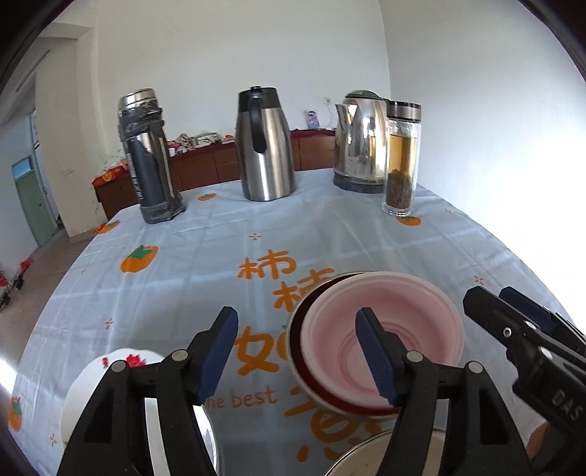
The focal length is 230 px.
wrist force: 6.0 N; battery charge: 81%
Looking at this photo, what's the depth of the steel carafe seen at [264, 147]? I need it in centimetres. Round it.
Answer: about 40 cm
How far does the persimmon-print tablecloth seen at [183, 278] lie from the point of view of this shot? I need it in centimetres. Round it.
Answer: about 30 cm
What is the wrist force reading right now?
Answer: It reads 6.0 N.
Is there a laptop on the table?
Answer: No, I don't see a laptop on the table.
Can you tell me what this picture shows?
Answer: Black gripper fingers reach over a table with a patterned cloth, where a pink bowl and a plate sit in front of several tall metal flasks and a clear container.
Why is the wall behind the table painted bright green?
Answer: The wall behind the table is actually white, not bright green.
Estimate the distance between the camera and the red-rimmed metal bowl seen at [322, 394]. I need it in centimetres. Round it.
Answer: about 11 cm
